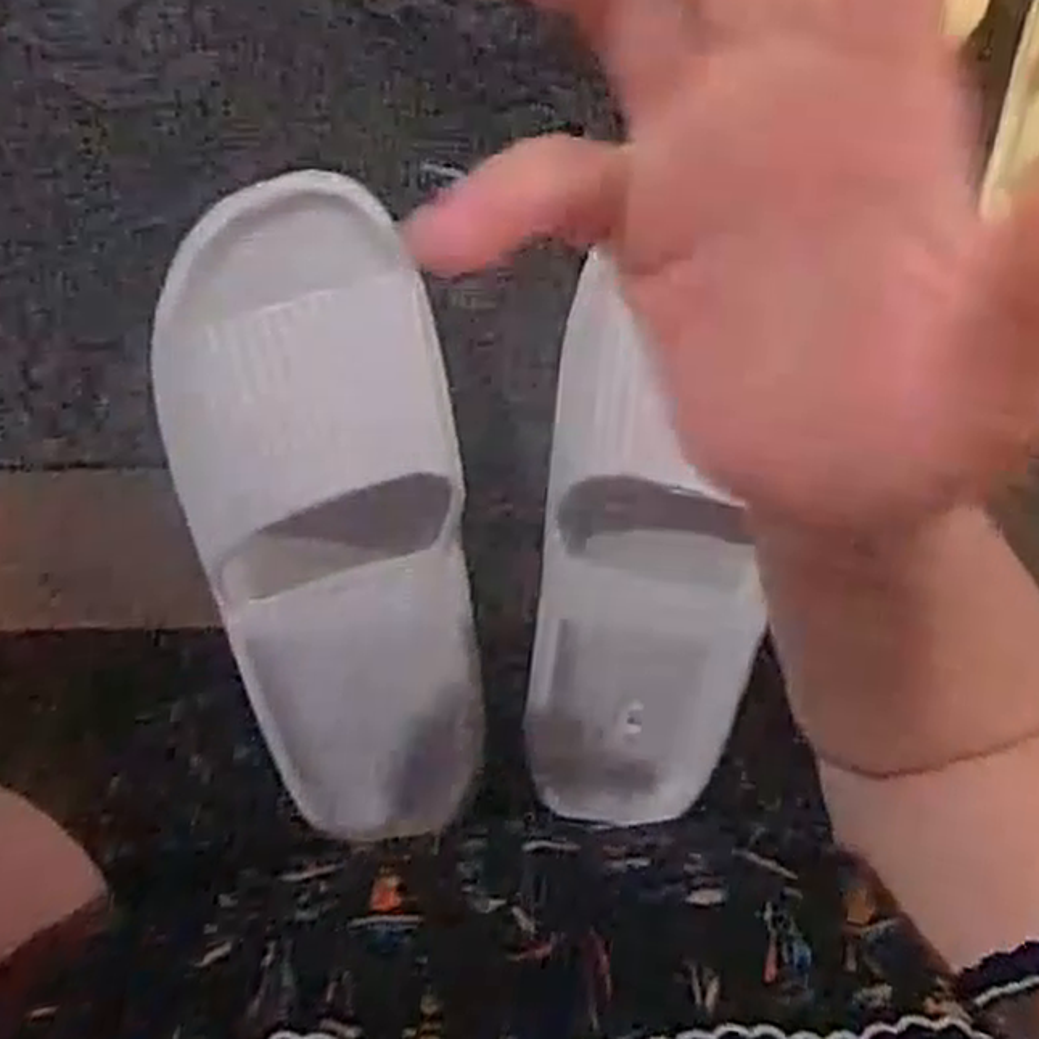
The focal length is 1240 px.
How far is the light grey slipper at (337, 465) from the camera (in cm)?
48.3
